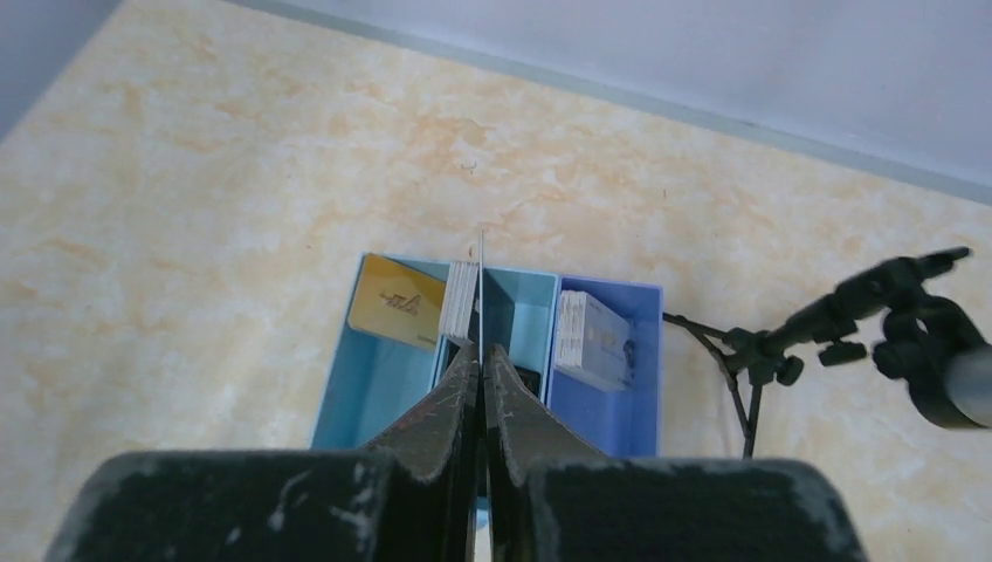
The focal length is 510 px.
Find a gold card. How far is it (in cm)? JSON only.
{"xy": [398, 299], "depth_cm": 37.1}
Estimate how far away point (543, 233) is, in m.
0.459
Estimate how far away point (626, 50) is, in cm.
47.1
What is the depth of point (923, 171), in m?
0.469
